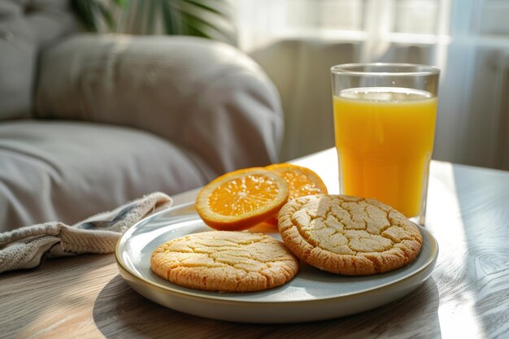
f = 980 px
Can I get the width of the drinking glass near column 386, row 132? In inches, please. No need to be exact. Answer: Looks like 3 in.
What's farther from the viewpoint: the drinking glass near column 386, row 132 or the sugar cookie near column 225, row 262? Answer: The drinking glass, by depth.
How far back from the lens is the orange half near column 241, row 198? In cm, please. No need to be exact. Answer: Close to 71 cm.
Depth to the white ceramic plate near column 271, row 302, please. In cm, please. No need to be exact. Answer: Around 56 cm.
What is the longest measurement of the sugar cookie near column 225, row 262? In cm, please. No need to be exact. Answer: About 9 cm.
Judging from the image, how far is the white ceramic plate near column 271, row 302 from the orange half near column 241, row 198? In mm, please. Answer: About 154 mm.
